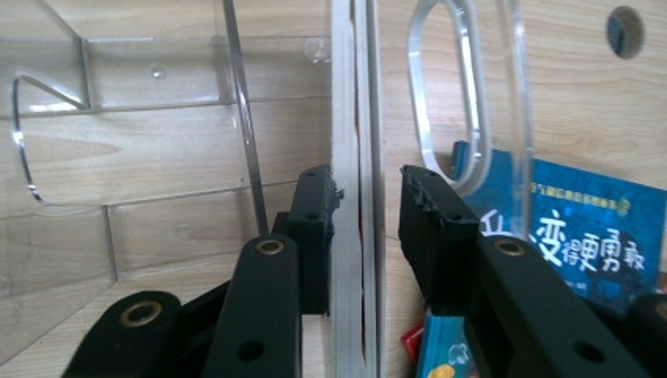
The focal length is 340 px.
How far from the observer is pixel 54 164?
196 millimetres

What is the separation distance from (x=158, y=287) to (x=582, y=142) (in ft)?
1.193

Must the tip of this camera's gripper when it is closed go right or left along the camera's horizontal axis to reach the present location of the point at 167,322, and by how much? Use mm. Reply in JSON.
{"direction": "left", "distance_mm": 37}

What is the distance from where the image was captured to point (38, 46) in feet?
0.636

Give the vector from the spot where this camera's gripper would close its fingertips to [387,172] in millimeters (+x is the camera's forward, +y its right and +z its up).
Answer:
(141, 31, 20)

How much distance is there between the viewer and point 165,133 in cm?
21.2

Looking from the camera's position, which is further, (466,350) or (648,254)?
(648,254)

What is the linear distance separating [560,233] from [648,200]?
0.100 meters

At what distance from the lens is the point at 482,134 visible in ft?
0.392

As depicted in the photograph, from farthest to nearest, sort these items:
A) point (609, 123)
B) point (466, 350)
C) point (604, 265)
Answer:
point (609, 123)
point (604, 265)
point (466, 350)

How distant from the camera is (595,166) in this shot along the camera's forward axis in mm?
311

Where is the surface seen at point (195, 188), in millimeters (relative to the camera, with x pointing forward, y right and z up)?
(217, -88, 1)

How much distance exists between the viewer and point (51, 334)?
196mm

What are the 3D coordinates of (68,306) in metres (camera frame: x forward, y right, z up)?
(0.199, -0.155, -0.069)

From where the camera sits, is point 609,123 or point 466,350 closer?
point 466,350

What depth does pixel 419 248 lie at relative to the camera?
0.306 ft

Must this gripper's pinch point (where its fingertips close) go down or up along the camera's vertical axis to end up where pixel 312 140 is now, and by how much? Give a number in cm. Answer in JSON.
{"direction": "up", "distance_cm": 4.1}

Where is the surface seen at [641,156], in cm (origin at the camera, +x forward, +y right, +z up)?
(32.8, 29.7, 3.1)

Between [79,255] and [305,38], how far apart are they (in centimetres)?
19.8

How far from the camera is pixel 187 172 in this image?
21.6cm

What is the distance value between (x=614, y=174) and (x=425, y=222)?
1.088 feet

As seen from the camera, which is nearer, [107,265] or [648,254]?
[107,265]

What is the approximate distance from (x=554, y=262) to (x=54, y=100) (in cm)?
35.5

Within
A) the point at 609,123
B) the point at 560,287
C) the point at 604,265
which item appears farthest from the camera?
the point at 609,123

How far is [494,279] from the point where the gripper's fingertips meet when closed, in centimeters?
5.3

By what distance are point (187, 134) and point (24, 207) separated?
0.320 feet

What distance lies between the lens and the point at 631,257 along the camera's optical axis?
0.284 meters
